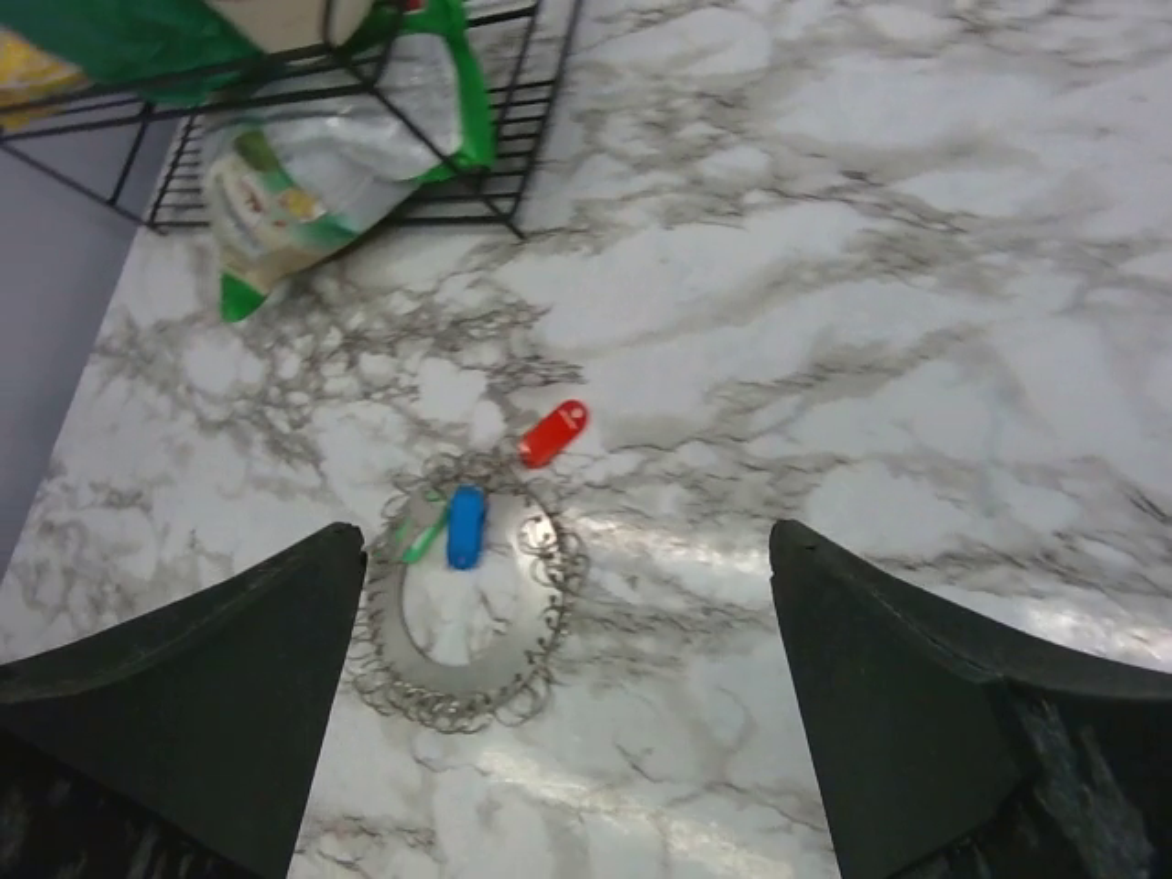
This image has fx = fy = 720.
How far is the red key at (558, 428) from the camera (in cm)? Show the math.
Physical span ~ 4.8 cm
Edges: (522, 462), (584, 405)
Span in the image = sqrt((584 - 522)**2 + (462 - 405)**2) = 84 px
Distance from the camera = focal length * physical span / span in the image = 720 * 4.8 / 84 = 41.1 cm
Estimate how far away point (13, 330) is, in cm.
65.6
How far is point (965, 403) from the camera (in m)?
0.316
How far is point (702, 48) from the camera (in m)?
0.437
